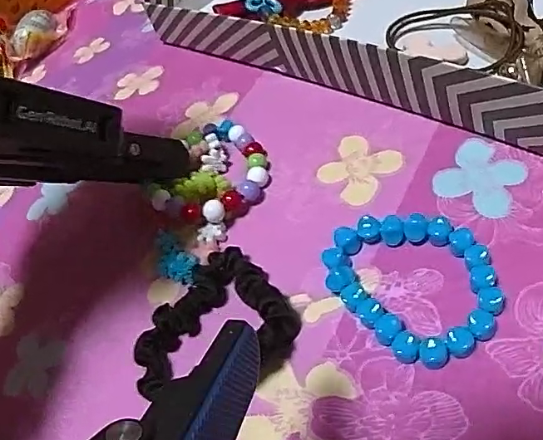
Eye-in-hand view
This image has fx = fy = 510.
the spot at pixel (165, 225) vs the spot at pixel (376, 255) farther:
the spot at pixel (165, 225)
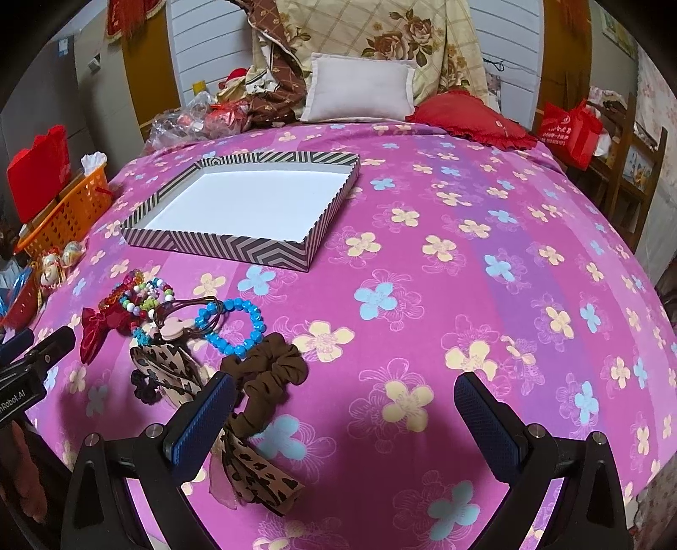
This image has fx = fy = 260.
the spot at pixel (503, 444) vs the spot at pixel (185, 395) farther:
the spot at pixel (185, 395)
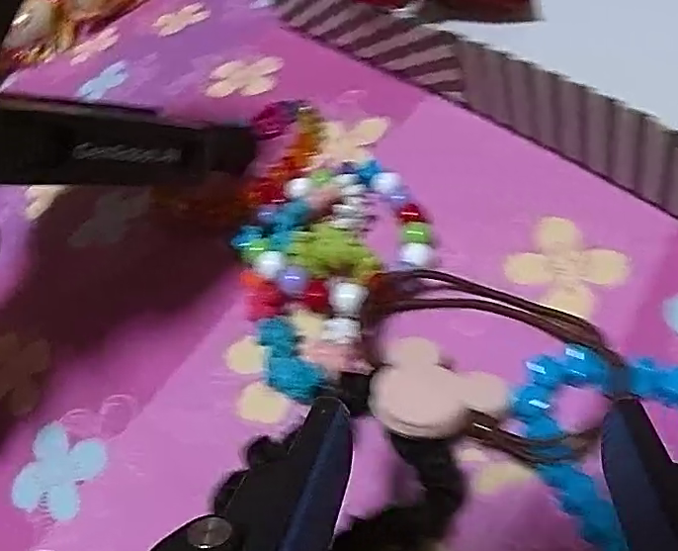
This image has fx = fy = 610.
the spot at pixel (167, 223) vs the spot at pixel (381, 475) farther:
the spot at pixel (167, 223)
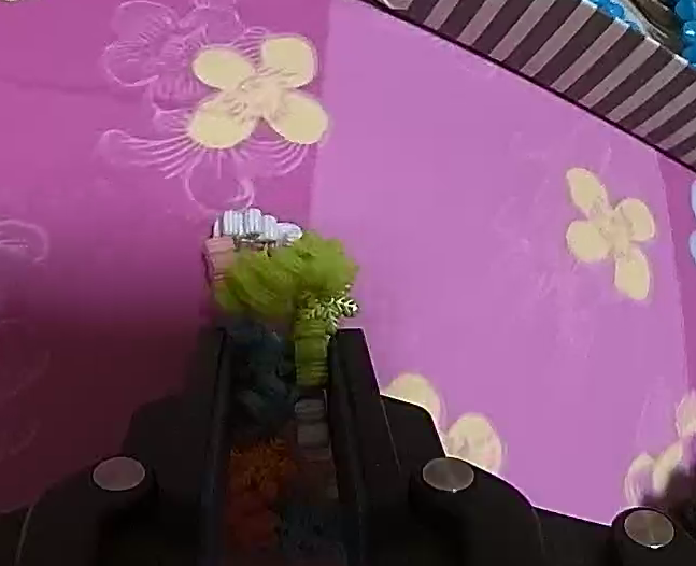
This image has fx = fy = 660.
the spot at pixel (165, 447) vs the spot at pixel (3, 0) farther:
the spot at pixel (3, 0)
